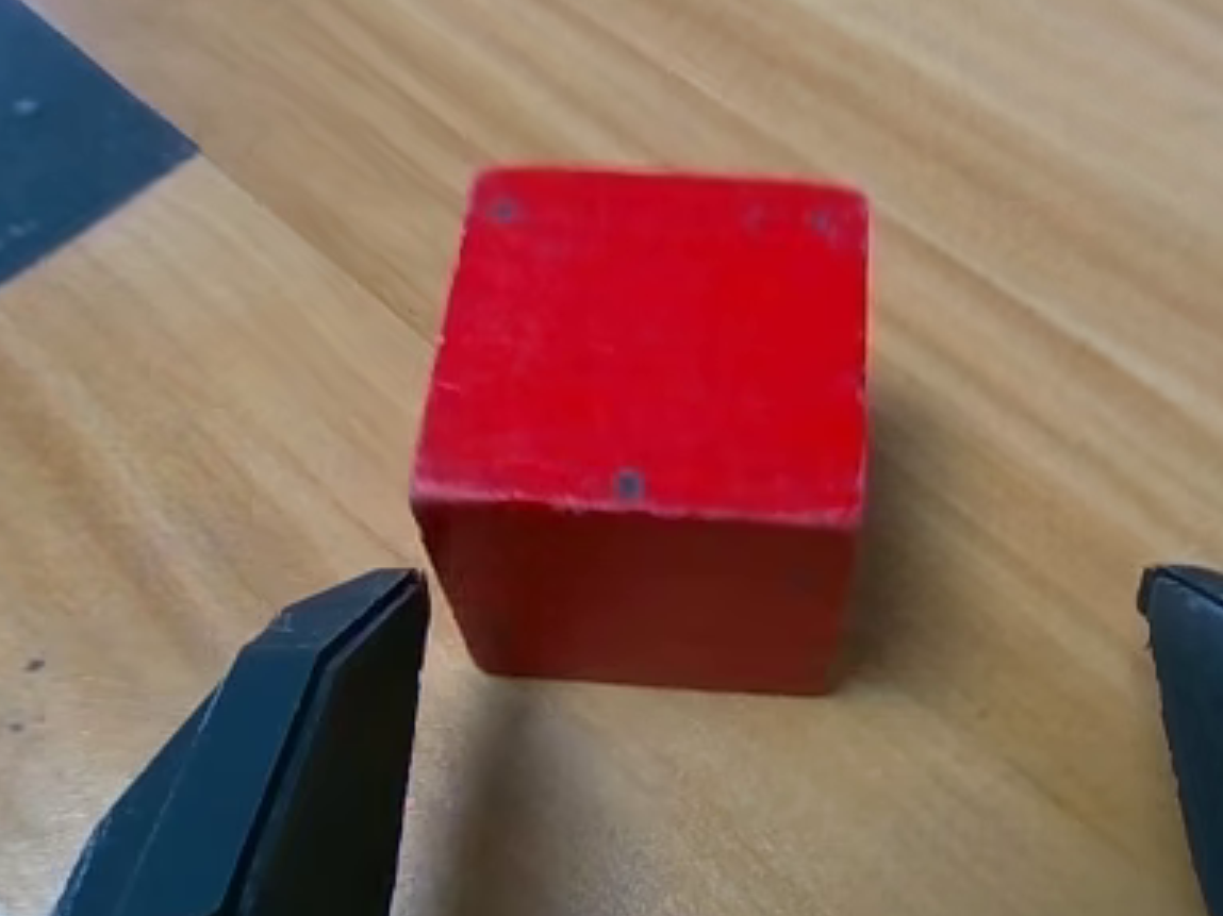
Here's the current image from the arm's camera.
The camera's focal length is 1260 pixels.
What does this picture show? A worn red cube sits on a wooden surface between two dark gripper fingers, with a dark patch in the upper left corner.
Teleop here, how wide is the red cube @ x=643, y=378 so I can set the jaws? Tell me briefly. Around 3.9 cm across.
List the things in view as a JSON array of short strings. ["red cube", "wooden surface", "left gripper finger", "right gripper finger", "dark patch in the corner"]
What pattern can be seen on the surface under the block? Streaky wood grain
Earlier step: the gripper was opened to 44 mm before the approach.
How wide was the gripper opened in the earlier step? The gripper was opened to 44 mm.
